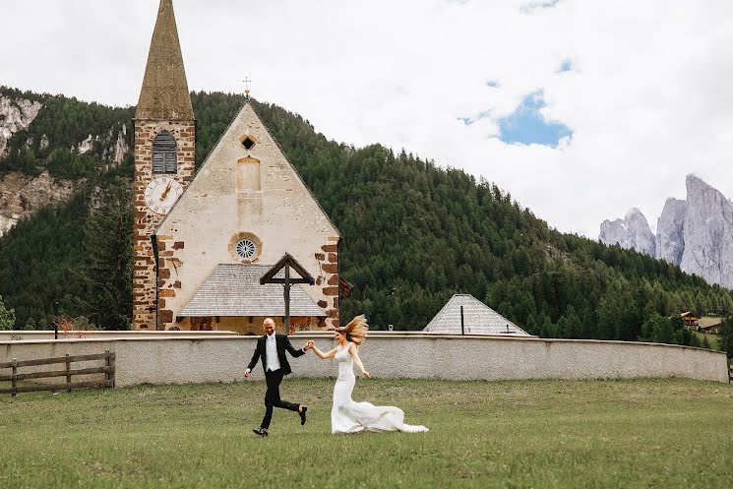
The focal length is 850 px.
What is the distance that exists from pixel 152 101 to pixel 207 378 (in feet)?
72.2

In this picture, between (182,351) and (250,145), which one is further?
(250,145)

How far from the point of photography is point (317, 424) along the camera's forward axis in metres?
15.5

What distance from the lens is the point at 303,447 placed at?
10.9 m

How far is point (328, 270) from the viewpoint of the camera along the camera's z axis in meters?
34.1

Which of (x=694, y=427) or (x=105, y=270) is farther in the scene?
(x=105, y=270)

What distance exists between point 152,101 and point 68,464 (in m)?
34.4

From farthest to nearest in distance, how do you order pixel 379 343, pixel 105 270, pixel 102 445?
pixel 105 270 → pixel 379 343 → pixel 102 445

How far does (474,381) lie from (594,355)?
14.0 ft

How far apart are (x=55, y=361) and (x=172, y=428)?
870cm

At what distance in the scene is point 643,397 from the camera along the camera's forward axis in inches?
867

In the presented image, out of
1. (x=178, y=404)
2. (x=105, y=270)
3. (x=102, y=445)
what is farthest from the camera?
(x=105, y=270)

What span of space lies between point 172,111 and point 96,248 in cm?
3263

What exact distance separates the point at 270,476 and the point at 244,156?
87.9 feet

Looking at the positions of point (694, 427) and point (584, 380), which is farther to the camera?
point (584, 380)

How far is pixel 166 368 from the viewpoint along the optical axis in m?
23.7

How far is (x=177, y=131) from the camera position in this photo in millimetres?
41830

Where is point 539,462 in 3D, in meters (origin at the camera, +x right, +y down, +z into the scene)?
(1.89, 2.39, 9.35)

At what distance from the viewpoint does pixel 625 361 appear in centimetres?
2711

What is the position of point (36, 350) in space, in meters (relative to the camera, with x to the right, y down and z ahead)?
(-9.92, 3.20, 25.57)

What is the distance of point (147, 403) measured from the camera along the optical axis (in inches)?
810

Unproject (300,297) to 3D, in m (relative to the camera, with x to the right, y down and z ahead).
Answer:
(-2.46, 1.98, 31.75)

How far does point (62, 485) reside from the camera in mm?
8726
